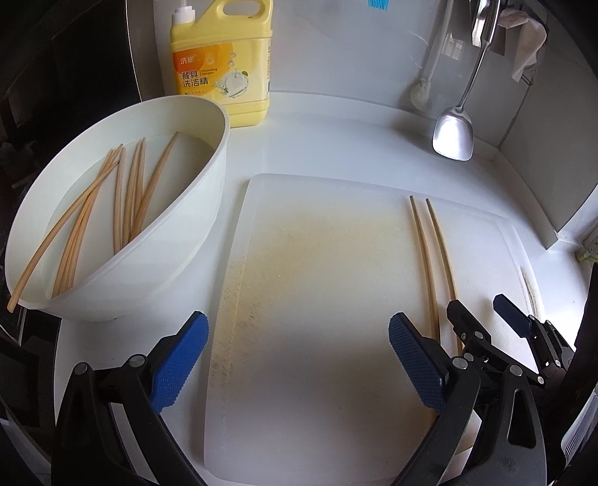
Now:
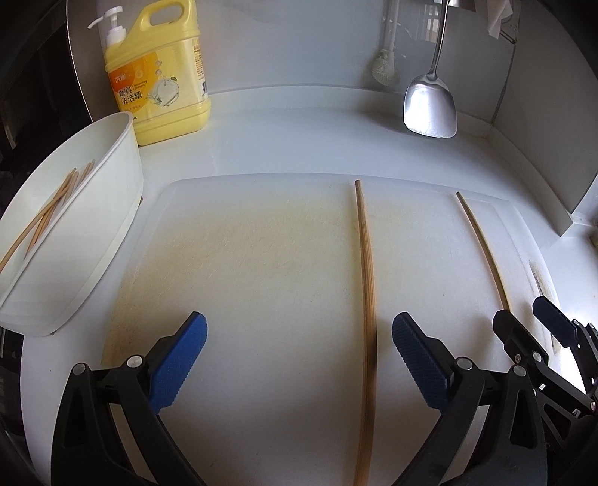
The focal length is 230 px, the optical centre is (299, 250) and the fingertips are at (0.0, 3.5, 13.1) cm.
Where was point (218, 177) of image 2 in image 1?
[297, 176]
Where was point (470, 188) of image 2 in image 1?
[480, 207]
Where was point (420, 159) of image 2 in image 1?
[444, 179]
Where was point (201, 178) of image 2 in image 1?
[285, 177]
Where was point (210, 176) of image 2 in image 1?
[290, 174]
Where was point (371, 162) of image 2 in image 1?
[407, 177]
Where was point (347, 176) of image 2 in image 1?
[401, 191]
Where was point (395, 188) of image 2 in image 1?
[433, 204]
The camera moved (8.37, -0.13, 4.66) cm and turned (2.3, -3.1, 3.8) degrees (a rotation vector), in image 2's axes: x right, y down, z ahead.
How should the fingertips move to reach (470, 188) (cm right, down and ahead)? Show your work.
Match in image 1: (480, 207)
Lens distortion: too large to triangulate
Estimated depth ≈ 20.7 cm
Right of the camera ≈ 20.1 cm
Down from the camera ≈ -7.2 cm
Offset = (right, down, depth) - fingertips = (20.1, -7.2, 20.7) - (0.0, 3.5, 13.1) = (20.1, -10.7, 7.6) cm
Would closing now pinch that exact spot? no
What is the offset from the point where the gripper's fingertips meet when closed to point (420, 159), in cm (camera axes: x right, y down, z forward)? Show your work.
Match in image 1: (444, 179)
Lens distortion: too large to triangulate
Estimated depth ≈ 23.3 cm
Right of the camera ≈ 14.6 cm
Down from the camera ≈ -11.0 cm
Offset = (right, down, depth) - fingertips = (14.6, -11.0, 23.3) - (0.0, 3.5, 13.1) = (14.6, -14.5, 10.2) cm
Would closing now pinch that exact spot? no
